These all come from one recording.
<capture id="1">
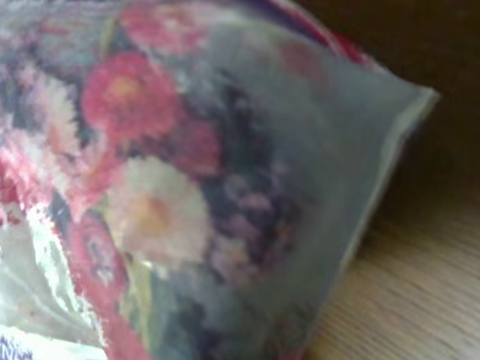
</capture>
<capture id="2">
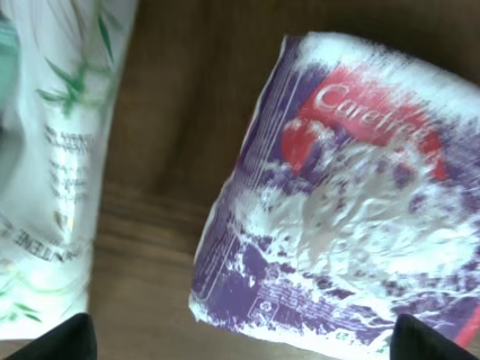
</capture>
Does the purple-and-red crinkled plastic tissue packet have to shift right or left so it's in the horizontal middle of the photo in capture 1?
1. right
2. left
1
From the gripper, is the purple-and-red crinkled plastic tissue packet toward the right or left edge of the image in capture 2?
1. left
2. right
2
